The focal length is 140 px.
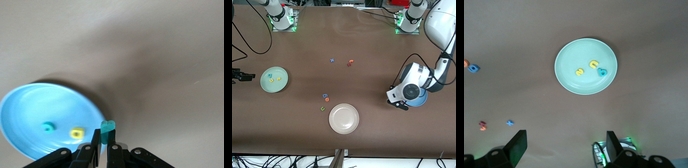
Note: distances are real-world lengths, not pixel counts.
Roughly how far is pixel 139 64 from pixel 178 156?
22.9 cm

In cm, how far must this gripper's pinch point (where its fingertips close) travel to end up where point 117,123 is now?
10.2

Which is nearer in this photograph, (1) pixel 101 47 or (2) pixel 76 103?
(1) pixel 101 47

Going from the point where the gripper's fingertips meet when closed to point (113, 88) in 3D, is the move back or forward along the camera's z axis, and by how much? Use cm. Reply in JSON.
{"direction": "forward", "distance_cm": 6.8}

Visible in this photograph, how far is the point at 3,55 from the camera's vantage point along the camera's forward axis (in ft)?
0.711

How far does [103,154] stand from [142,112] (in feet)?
0.440

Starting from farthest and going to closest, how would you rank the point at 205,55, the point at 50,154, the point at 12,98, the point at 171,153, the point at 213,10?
the point at 171,153 → the point at 12,98 → the point at 205,55 → the point at 213,10 → the point at 50,154

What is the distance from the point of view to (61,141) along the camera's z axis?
0.926 feet

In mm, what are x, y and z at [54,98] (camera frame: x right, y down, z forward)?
(-105, 22, 240)

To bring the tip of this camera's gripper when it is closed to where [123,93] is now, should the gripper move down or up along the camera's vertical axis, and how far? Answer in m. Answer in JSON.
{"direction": "up", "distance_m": 0.049}

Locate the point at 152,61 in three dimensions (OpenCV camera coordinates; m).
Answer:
(0.061, -0.037, 0.211)

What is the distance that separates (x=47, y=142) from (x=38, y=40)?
207 millimetres

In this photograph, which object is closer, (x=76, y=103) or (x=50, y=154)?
(x=50, y=154)

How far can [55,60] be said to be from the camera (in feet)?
0.709

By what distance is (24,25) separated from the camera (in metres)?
0.196

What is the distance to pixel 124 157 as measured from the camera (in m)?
0.109

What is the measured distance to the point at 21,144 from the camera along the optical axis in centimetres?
27.3

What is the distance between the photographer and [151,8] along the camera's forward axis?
18.0cm

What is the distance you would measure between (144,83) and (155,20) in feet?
0.314

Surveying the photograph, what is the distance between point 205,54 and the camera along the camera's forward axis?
7.96 inches

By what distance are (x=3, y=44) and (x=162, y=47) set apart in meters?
0.243

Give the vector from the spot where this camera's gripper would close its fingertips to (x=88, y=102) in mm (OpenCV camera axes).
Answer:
(-29, -34, 57)

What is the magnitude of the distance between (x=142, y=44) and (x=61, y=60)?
0.127m

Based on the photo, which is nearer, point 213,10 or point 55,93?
point 213,10

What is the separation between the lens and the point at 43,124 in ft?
0.863

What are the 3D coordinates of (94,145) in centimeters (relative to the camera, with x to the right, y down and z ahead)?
(-1.7, 5.5, 12.4)

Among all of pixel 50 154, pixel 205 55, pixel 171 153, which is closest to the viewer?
pixel 50 154
